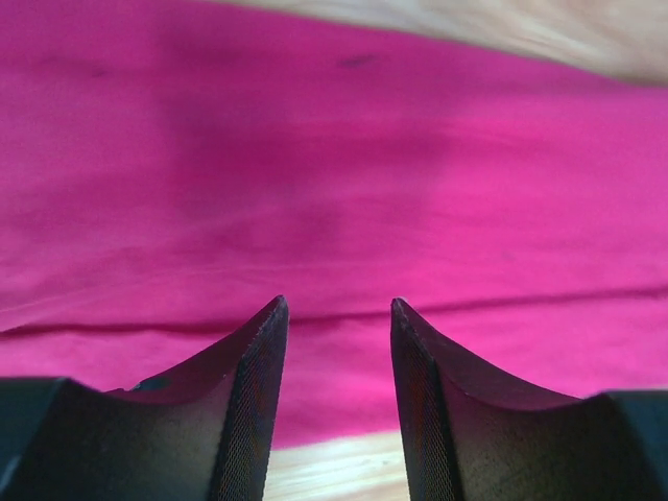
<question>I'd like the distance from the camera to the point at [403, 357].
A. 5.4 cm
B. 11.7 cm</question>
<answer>B. 11.7 cm</answer>
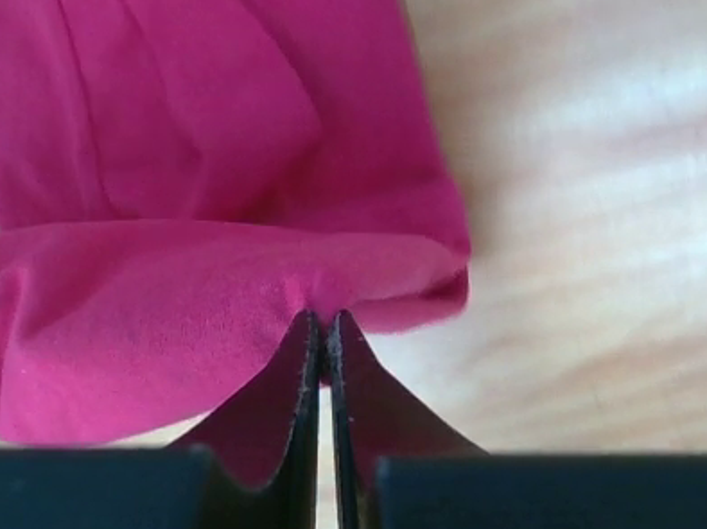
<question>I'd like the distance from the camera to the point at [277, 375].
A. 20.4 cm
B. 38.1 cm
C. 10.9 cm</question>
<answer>C. 10.9 cm</answer>
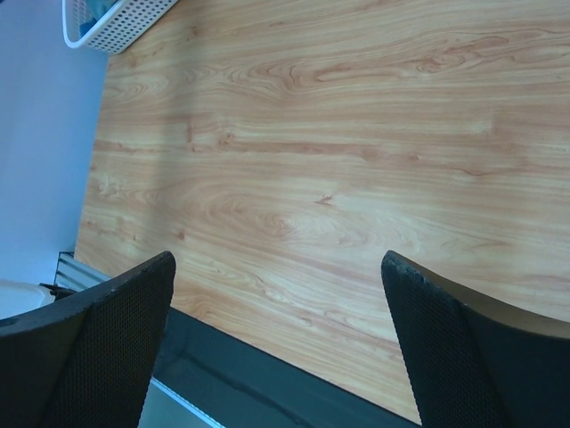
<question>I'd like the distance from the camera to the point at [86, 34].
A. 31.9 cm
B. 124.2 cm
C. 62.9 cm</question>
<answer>C. 62.9 cm</answer>
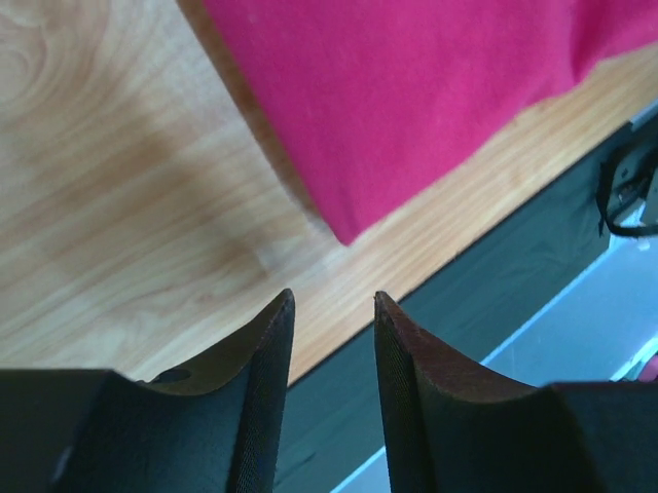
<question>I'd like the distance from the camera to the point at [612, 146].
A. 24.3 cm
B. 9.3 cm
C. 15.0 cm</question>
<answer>A. 24.3 cm</answer>
